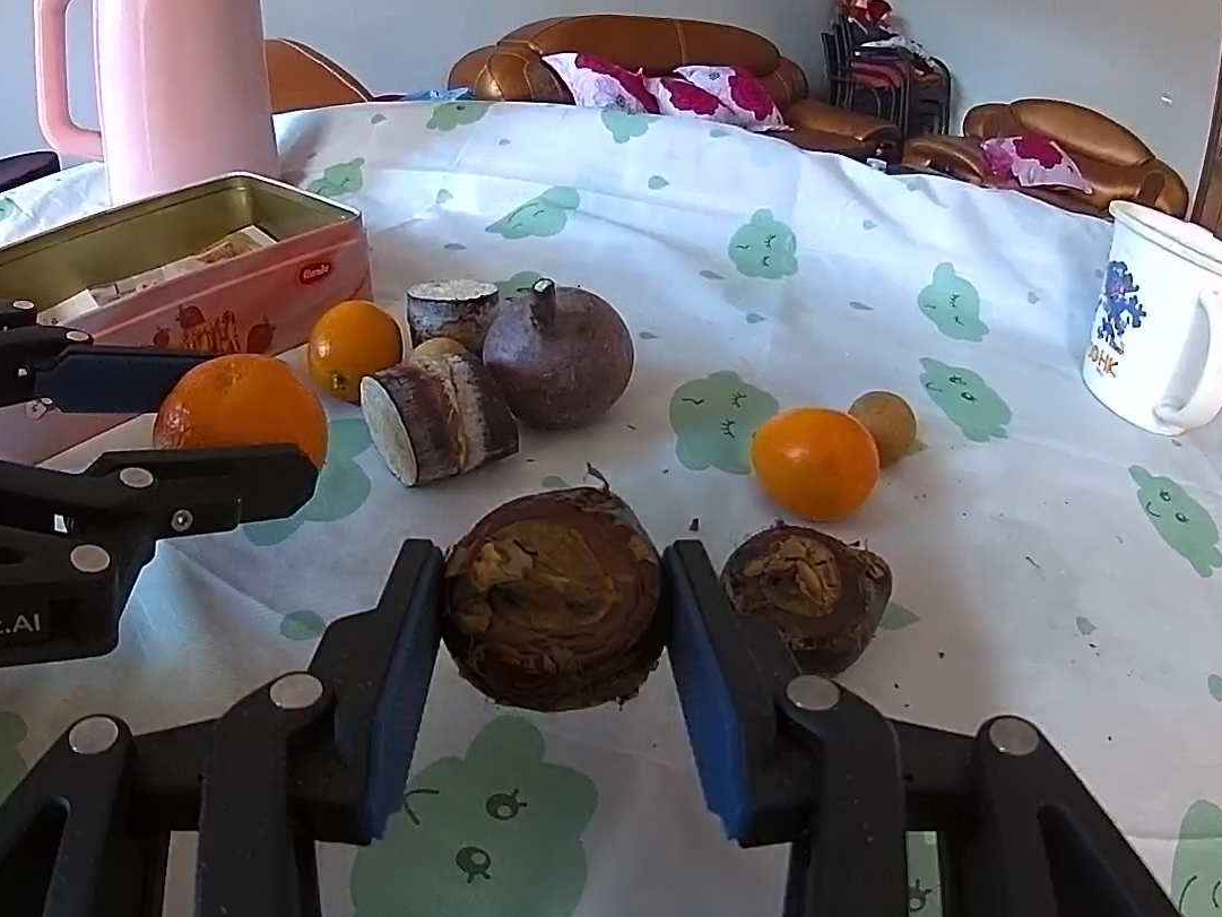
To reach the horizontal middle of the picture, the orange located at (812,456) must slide left.
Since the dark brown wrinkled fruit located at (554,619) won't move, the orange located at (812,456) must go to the left in the image to meet it.
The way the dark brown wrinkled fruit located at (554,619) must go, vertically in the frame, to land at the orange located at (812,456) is up.
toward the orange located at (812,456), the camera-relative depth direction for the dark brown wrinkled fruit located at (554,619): farther
